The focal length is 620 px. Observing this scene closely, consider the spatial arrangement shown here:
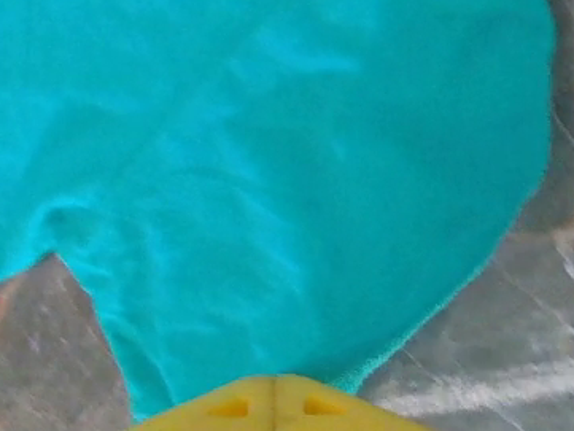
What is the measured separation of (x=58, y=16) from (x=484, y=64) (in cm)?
14.0

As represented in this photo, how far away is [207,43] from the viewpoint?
0.171 metres

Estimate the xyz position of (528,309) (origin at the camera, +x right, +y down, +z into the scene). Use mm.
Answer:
(55, 21, 144)

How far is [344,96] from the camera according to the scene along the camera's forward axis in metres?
0.153

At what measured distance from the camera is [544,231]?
13.8 centimetres

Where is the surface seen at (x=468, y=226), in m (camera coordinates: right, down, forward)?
(0.042, 0.002, 0.146)

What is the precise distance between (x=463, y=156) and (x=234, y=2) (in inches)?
2.86

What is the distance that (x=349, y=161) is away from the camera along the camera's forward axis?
0.157 metres

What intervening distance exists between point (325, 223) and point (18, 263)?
148mm

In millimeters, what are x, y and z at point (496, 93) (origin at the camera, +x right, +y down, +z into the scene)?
(46, -27, 134)

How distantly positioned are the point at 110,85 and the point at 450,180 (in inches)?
4.44

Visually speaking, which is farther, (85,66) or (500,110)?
(85,66)

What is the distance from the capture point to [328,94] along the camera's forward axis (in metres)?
0.155

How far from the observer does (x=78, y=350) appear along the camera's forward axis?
0.811 feet

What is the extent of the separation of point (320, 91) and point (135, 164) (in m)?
0.072

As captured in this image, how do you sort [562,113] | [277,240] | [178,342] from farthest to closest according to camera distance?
[178,342], [277,240], [562,113]

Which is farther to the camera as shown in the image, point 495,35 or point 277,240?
point 277,240

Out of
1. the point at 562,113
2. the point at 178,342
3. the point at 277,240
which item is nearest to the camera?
the point at 562,113

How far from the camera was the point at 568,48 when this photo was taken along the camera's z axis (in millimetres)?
125

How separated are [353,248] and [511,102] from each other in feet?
0.176

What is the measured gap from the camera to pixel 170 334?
0.659ft

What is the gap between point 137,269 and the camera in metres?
0.204
